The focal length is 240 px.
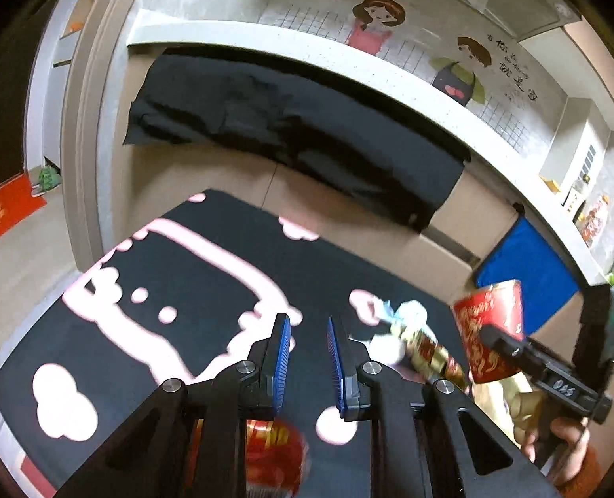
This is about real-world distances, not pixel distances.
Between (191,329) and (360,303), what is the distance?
0.245m

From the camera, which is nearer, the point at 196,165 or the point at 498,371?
the point at 498,371

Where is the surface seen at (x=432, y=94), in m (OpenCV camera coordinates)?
(0.190, -0.238, 0.279)

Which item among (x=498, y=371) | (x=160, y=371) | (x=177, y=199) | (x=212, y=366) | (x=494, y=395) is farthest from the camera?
(x=177, y=199)

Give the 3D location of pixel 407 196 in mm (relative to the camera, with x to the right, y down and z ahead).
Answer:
(157, -84, 355)

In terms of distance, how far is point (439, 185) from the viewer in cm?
33.8

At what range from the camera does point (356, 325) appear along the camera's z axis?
32.3 cm

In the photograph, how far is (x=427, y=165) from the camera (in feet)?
1.091

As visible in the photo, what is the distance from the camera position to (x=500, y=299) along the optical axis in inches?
6.15

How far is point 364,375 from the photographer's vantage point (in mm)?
74

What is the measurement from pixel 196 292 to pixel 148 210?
1.405ft

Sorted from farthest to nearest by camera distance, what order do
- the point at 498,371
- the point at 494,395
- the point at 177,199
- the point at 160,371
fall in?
1. the point at 177,199
2. the point at 494,395
3. the point at 160,371
4. the point at 498,371

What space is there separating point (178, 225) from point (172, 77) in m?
0.315

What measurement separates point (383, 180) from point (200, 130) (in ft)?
1.124

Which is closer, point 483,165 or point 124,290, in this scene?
point 124,290

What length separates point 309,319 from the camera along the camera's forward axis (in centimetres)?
30.4

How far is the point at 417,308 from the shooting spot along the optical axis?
334mm

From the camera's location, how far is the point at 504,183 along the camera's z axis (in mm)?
326

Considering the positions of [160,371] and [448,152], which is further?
[448,152]

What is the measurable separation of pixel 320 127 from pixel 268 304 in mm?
261

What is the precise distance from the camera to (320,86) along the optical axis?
0.326 metres

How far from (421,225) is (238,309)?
13.14 inches

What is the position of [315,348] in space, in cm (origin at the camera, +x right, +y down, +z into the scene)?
(1.0, 11.7, 27.2)
